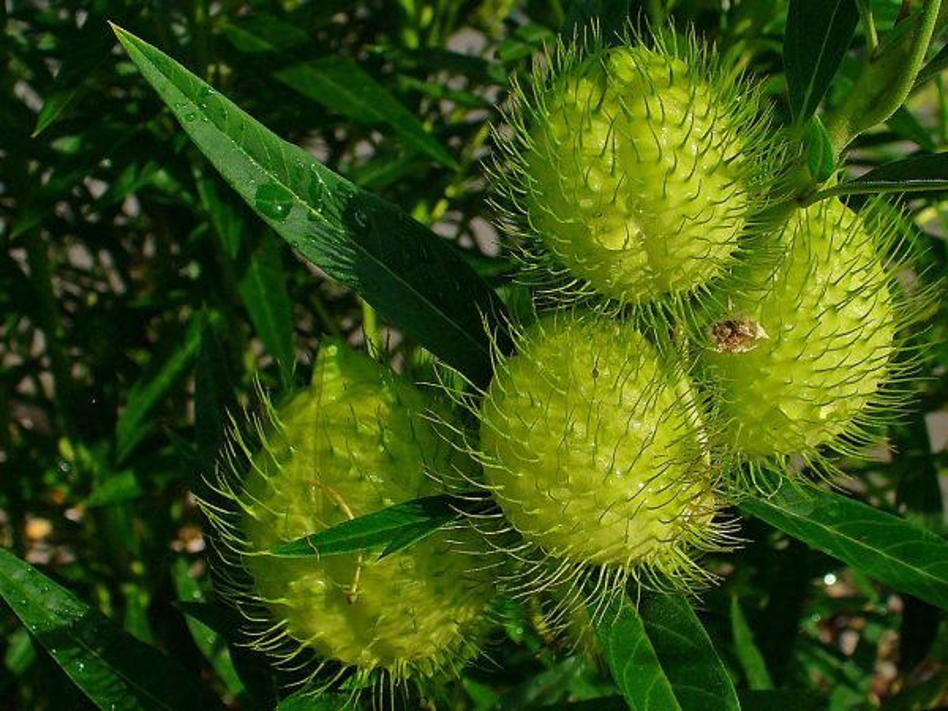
From the small immature pod located at <332, 487> to the leaf with water droplets located at <335, 220> it is 55 millimeters.
The z-distance from the camera to the small immature pod located at <332, 487> is 324 millimeters.
As the crow flies, the spot at pixel <801, 209> to the spot at pixel <615, 462> is 63 millimeters.
